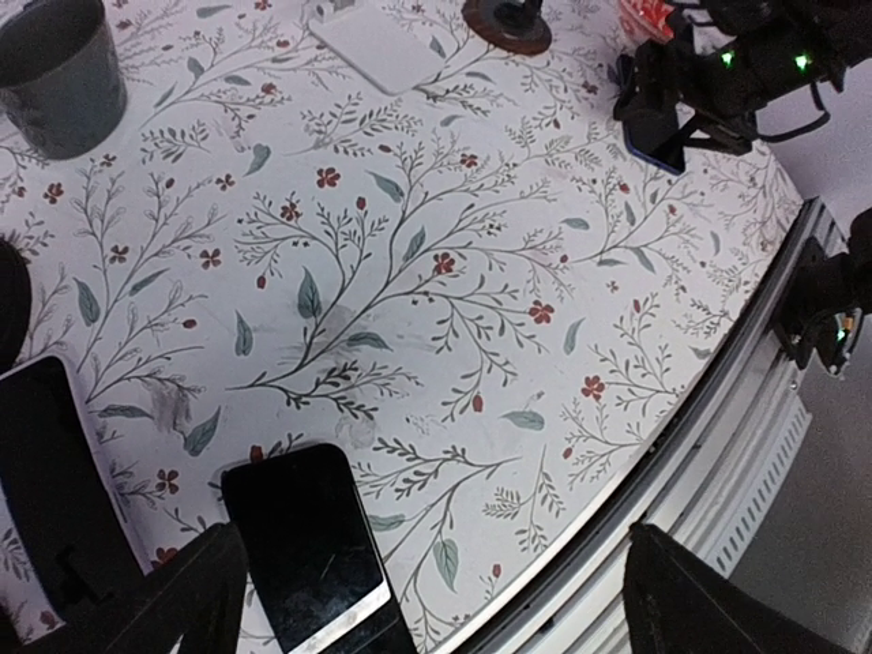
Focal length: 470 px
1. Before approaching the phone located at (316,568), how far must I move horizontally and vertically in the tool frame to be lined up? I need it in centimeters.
6.3 cm to the left and 12.8 cm down.
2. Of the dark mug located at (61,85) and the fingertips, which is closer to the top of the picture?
The dark mug located at (61,85).
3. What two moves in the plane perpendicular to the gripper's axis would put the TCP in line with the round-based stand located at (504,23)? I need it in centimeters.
6.7 cm to the right and 18.0 cm up.
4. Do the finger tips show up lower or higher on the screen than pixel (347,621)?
Higher.
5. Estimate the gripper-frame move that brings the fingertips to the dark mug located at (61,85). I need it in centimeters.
21.5 cm to the left, 13.0 cm up and 16.2 cm forward.
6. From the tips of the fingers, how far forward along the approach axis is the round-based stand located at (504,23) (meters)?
Roughly 0.399 m.
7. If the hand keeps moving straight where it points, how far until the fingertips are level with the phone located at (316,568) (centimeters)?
Roughly 7.9 cm.
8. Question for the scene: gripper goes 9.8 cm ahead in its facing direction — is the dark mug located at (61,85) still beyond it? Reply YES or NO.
YES.
